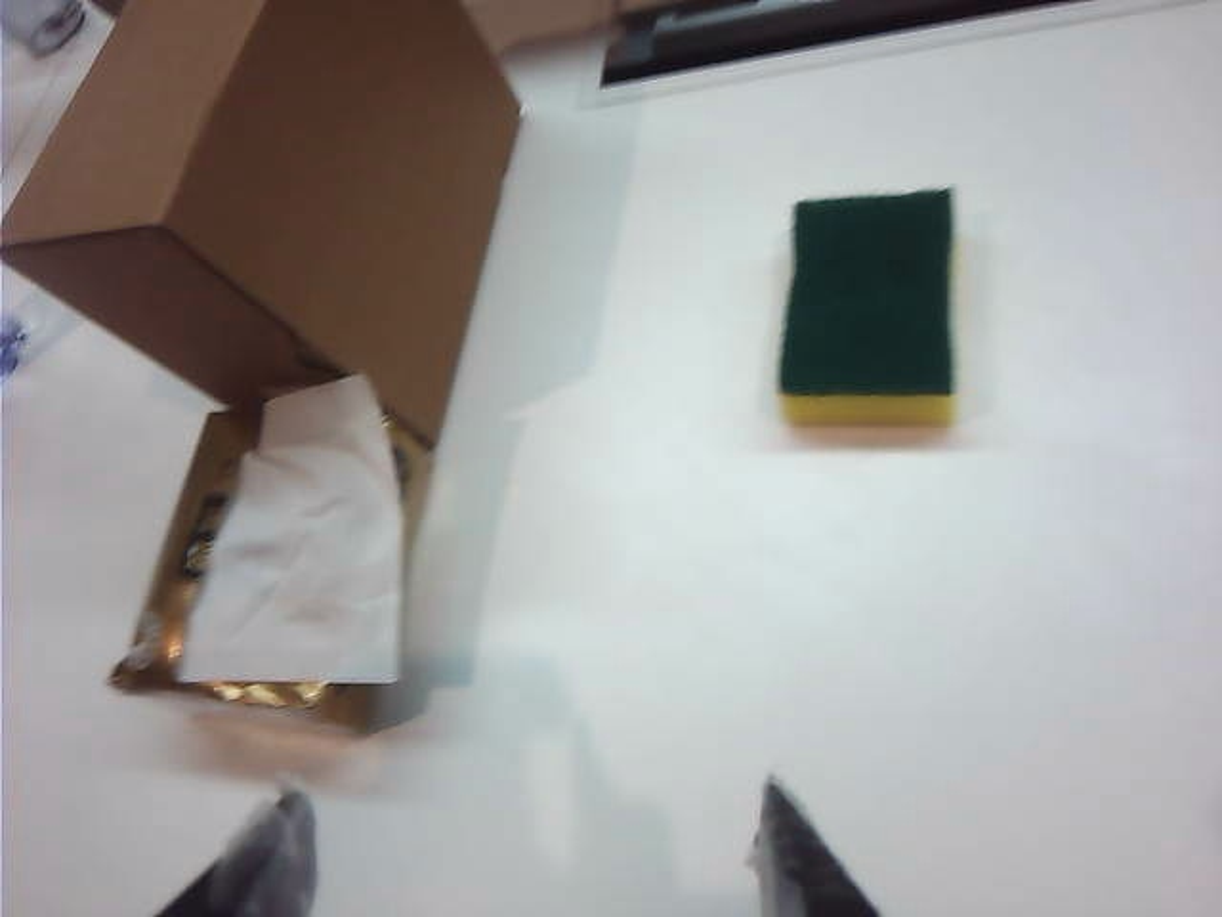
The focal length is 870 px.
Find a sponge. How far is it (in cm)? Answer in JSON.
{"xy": [867, 308], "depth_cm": 36.6}
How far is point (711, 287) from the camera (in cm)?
43.2
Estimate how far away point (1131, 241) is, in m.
0.37
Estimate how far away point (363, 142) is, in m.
0.39
